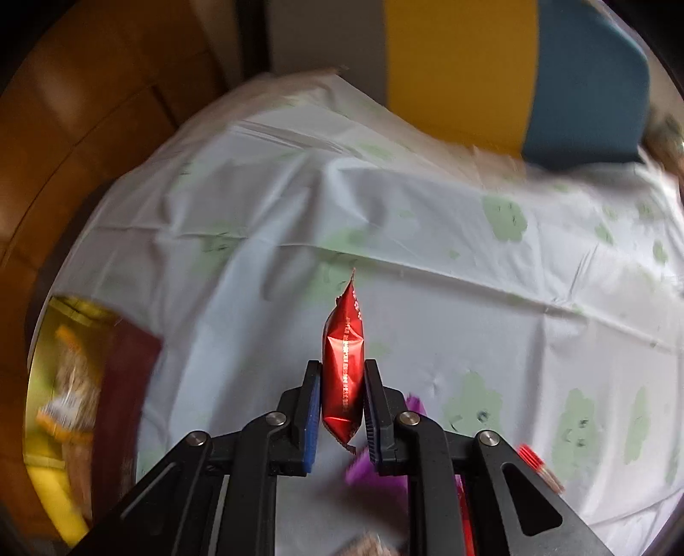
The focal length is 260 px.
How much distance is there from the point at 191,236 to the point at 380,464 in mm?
254

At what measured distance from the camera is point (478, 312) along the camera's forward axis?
0.155 metres

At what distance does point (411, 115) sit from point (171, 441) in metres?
0.777

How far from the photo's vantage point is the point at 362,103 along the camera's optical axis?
0.453 meters

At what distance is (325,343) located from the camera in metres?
0.106

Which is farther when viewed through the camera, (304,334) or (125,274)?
(125,274)

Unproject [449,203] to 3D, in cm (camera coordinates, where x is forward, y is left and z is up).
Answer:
(19.6, -9.2, 8.0)

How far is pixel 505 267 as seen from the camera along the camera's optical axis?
0.539 ft

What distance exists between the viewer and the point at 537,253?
165 mm

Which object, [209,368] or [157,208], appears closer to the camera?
[209,368]

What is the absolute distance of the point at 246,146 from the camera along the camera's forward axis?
0.283 meters

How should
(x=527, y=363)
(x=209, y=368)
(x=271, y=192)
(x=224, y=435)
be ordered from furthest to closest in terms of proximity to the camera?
1. (x=271, y=192)
2. (x=209, y=368)
3. (x=527, y=363)
4. (x=224, y=435)

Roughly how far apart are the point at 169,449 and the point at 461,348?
0.713 ft

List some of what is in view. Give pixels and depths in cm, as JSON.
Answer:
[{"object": "small red packet", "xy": [343, 364], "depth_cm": 10.2}]

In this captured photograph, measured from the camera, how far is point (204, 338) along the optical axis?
0.566 ft

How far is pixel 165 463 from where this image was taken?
5.2cm

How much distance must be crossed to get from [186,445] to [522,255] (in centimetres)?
22.8

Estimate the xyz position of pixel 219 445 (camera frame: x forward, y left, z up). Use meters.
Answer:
(0.068, 0.038, -0.046)
